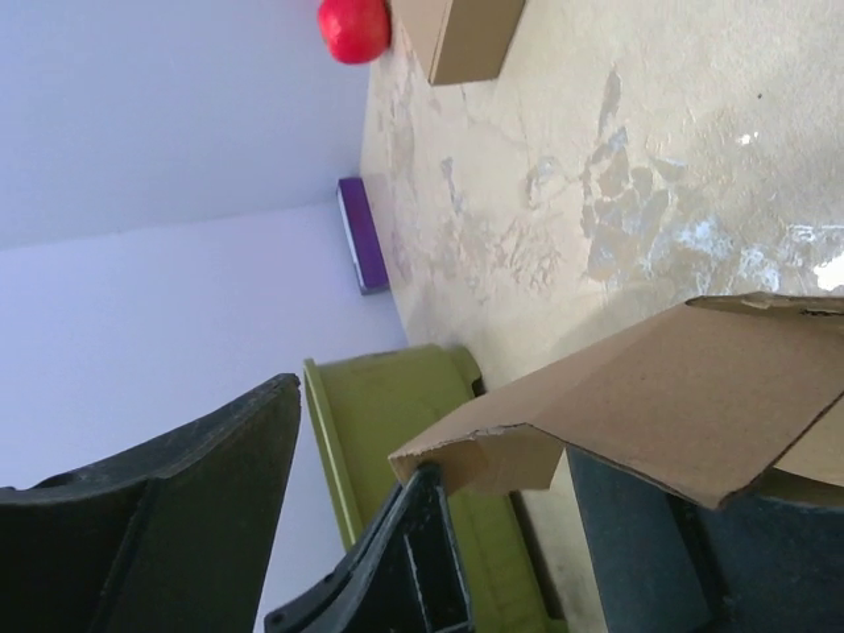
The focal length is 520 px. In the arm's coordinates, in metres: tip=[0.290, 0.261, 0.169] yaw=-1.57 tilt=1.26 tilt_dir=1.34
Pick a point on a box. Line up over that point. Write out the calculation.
Box: at (462, 38)
Where the gripper would land: (823, 293)
Offset right in the picture ~ -0.242 m
Offset up in the picture ~ 0.049 m
Picture right, in the arm's axes = (cos(yaw), sin(yaw)) = (cos(-1.57), sin(-1.57)) = (0.001, -1.000)
Picture up, in the arm's axes = (-sin(yaw), cos(yaw)) = (1.000, 0.001)
Move = offset right * picture right + offset up * picture up = -0.242 * (0.001, -1.000) + 0.049 * (1.000, 0.001) = (0.049, 0.242) m
Goal = tip + move = (0.290, 0.261) + (0.049, 0.242) = (0.339, 0.503) m
Distance to move = sqrt(0.049**2 + 0.242**2) = 0.247 m
Lined up before moving (within 0.02 m)? 0.247 >= 0.02, so no
